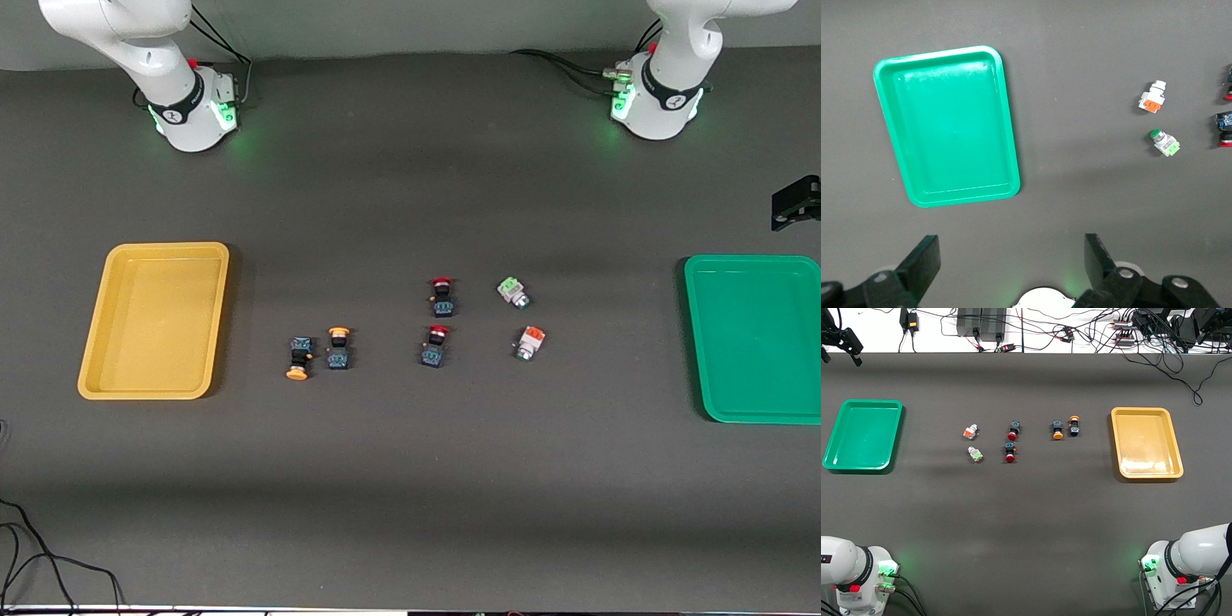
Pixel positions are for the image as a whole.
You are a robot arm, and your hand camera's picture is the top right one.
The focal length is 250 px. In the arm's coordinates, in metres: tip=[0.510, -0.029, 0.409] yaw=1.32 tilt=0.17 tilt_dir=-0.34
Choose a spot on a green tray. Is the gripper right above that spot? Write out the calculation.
Green tray: pixel (946, 125)
Going straight down, the gripper lands at: (1026, 137)
Gap right in the image ≈ -0.177 m
Gap up in the image ≈ 0.032 m
Image right, in the arm's axes = (cos(yaw), sin(yaw)) = (cos(1.32), sin(1.32)) = (0.248, 0.969)
Image up, in the arm's axes = (-sin(yaw), cos(yaw)) = (-0.969, 0.248)
Move = gap right × image right + gap up × image up = -0.177 × (0.248, 0.969) + 0.032 × (-0.969, 0.248) = (-0.075, -0.164) m
New position = tip + move = (0.510, -0.029) + (-0.075, -0.164) = (0.435, -0.193) m
Distance to move = √((-0.075)² + (-0.164)²) = 0.180 m
Lined up (within 0.02 m)? 0.180 ≥ 0.02, so no
